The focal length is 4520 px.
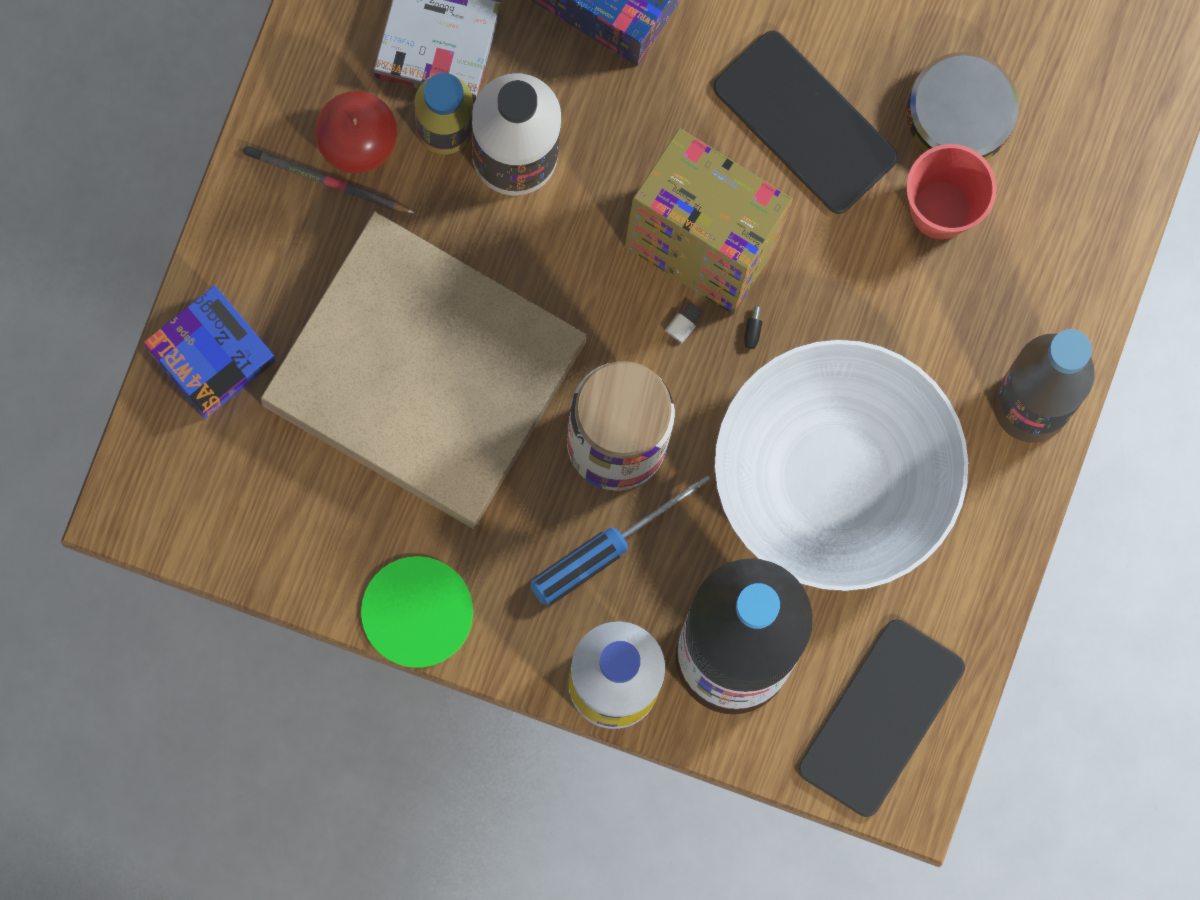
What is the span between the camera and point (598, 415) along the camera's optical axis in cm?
335.0

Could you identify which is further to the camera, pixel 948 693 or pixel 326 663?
pixel 326 663

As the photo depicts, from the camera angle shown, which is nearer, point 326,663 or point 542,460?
point 542,460

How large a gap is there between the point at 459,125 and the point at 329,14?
169 mm

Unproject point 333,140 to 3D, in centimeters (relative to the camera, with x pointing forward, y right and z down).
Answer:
(348.0, -20.5, -23.8)

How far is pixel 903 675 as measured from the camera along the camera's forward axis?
136.62 inches

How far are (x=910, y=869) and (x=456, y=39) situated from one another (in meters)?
1.193

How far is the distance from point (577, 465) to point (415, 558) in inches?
5.68

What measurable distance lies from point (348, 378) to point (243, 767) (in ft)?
3.235

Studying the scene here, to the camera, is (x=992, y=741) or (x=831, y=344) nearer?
(x=831, y=344)

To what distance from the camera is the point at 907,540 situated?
11.383 ft

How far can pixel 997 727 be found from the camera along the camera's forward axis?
4.400 m

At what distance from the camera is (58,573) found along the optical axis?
4.397m

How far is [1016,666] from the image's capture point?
441.0cm

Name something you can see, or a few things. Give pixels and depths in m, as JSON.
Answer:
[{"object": "plug", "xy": [753, 329], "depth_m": 3.507}]

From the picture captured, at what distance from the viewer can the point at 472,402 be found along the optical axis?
346.7 centimetres

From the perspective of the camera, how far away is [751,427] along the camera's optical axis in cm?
348.1

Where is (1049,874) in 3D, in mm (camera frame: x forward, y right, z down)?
(4378, 436, 411)
